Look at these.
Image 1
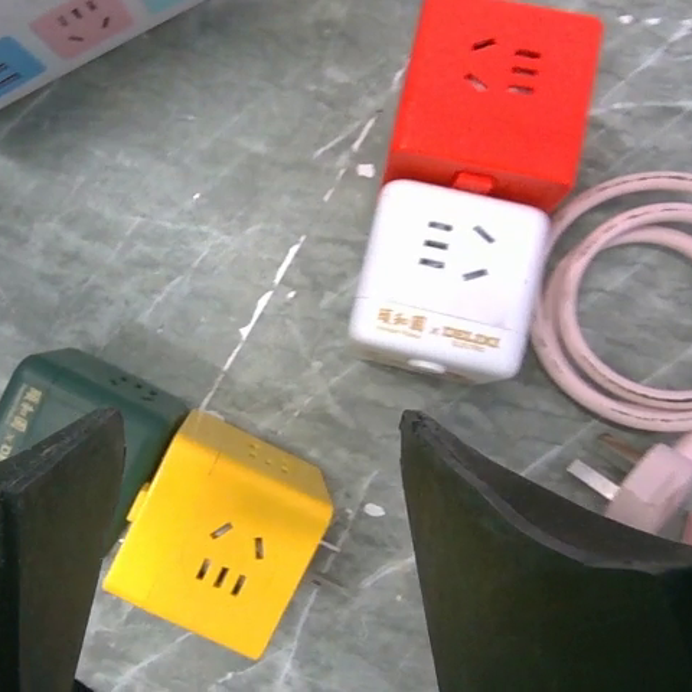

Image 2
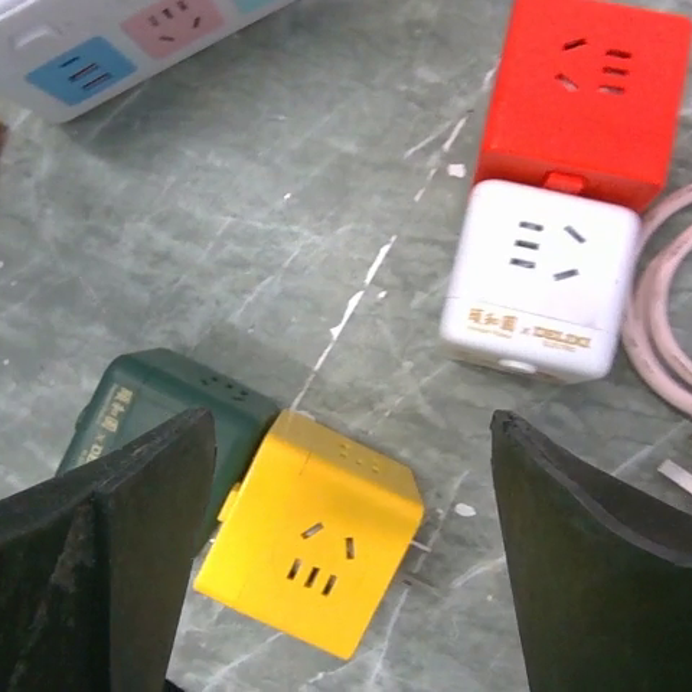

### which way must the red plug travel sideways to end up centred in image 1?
left

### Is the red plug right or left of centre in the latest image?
right

